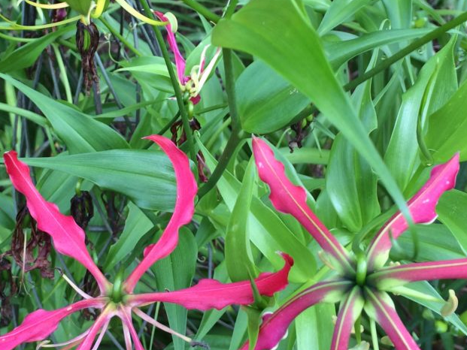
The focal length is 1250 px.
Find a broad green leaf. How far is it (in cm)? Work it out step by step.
Position in the image: (306, 73)
Endpoints: (246, 6), (403, 203)
Span in the image = sqrt((403 - 246)^2 + (203 - 6)^2) = 252 px
Real span: about 9.3 cm
Depth = focal length * real span / span in the image = 1250 * 9.3 / 252 = 46.1 cm
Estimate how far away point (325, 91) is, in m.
0.449
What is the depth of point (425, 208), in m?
0.600
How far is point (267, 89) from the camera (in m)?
0.612
